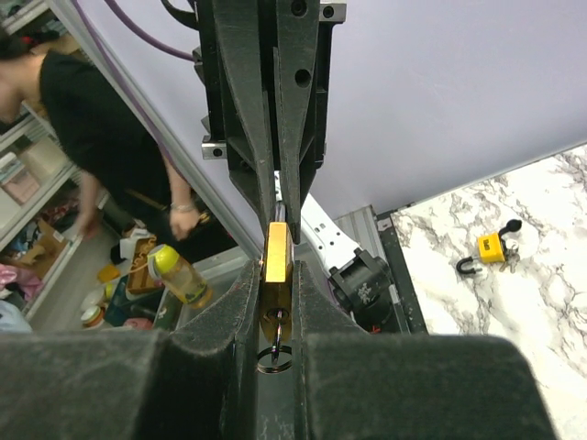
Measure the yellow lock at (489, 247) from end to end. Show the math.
True size ≈ 4.5 cm
Edge pixels: (486, 236), (494, 262)
Apparent size = √((494 − 486)² + (262 − 236)²) = 27 px
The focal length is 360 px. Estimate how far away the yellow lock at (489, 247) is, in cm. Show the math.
Depth = focal length × true size ÷ apparent size = 360 × 4.5 ÷ 27 = 60.0 cm
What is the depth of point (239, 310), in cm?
9.4
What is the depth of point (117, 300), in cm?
217.5
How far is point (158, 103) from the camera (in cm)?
65.9
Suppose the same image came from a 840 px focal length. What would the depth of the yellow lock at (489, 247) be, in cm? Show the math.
Depth = focal length × true size ÷ apparent size = 840 × 4.5 ÷ 27 = 140.0 cm
